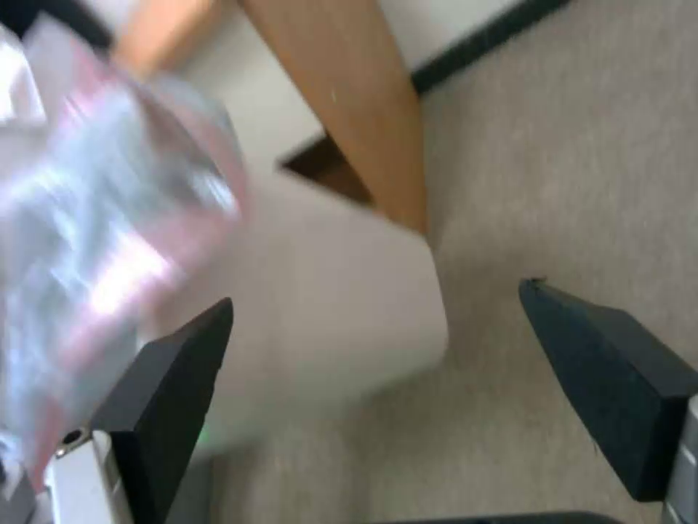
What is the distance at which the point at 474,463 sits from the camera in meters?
0.467

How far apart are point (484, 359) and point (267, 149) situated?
371mm

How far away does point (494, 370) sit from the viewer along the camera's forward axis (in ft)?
1.622

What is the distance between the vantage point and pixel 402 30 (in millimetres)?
683

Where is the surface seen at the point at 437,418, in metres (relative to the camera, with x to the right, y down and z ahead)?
(0.127, 0.171, 0.514)

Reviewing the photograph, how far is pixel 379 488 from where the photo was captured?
0.527m

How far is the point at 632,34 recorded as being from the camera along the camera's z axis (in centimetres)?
53.9

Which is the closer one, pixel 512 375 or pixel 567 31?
pixel 512 375

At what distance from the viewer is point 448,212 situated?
631 mm

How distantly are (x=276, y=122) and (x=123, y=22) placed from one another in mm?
510

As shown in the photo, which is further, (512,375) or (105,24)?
(105,24)

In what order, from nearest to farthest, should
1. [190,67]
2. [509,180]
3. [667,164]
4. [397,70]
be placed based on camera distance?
[190,67]
[667,164]
[509,180]
[397,70]

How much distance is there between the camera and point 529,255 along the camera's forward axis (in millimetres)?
521

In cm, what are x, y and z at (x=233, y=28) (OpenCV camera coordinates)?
(-11.4, -17.2, 34.2)

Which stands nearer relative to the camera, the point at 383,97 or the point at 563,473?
the point at 563,473

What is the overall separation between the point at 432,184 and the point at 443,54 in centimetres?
21.2

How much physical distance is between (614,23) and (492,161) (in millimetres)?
242

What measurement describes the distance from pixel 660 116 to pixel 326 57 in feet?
1.511

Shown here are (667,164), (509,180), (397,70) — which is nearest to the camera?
(667,164)

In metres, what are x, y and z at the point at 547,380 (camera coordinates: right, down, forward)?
(0.255, 0.114, 0.452)

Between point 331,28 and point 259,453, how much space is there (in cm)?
58.0

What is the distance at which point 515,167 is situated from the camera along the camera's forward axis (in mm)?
582

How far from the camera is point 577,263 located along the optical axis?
0.479 m
